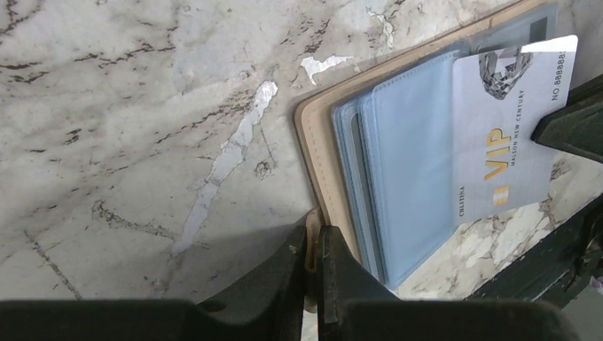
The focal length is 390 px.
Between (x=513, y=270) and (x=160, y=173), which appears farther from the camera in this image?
(x=513, y=270)

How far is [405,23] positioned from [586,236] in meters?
0.31

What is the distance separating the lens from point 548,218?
10.99 inches

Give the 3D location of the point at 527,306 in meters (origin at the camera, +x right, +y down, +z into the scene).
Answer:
(0.020, 0.012, 0.032)

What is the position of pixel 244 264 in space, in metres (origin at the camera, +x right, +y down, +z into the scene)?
(-0.021, 0.034, 0.141)

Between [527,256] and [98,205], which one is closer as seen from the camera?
[98,205]

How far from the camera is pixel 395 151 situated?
0.15 meters

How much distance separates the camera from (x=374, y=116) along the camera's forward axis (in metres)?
0.14

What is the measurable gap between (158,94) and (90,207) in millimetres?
36

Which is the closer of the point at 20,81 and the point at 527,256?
the point at 20,81

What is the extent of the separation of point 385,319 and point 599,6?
0.897 feet

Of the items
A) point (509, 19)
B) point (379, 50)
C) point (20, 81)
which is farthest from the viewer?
point (509, 19)

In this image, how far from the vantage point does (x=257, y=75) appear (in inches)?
4.75

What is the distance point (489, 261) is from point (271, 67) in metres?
0.21

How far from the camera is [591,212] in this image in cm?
32.0

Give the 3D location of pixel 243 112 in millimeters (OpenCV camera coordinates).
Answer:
(-18, -18, 122)

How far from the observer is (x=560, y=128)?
16.3cm

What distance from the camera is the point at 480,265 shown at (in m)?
0.24

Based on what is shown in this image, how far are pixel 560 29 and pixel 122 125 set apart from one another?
223 mm

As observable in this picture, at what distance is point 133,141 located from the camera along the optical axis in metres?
0.11

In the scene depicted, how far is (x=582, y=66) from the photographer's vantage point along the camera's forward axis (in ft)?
0.75

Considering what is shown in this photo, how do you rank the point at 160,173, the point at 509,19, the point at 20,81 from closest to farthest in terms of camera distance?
the point at 20,81 → the point at 160,173 → the point at 509,19

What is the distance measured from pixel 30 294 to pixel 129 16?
78 mm
